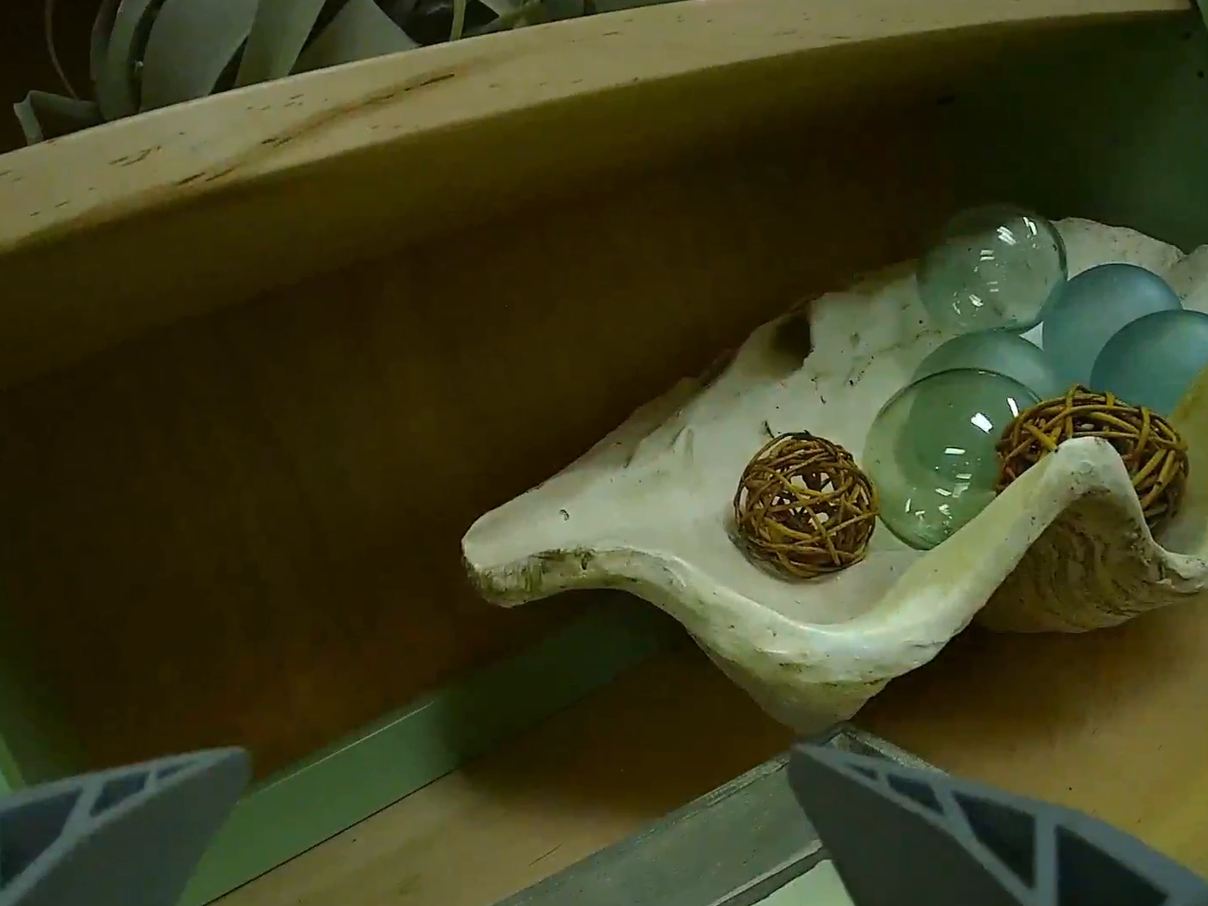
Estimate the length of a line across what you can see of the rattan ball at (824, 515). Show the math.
Physical size ≈ 7.6 cm
Opposite edges: (738, 483), (872, 533)
Size in the image = √((872 - 738)² + (533 - 483)²) = 143 px
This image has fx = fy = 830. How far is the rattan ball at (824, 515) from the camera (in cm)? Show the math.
Depth = focal length · physical size / size in the image = 830 · 7.6 / 143 = 44.1 cm
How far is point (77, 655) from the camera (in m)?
0.49
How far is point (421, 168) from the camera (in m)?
0.33
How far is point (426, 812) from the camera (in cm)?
52.7
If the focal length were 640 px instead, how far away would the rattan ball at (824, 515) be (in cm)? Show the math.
Depth = focal length · physical size / size in the image = 640 · 7.6 / 143 = 34.0 cm
